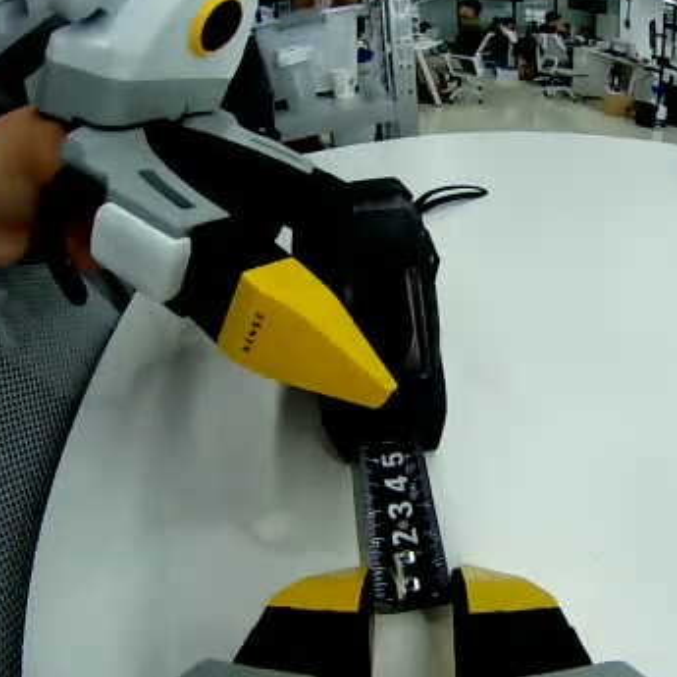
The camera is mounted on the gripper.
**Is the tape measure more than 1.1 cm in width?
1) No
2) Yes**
2) Yes

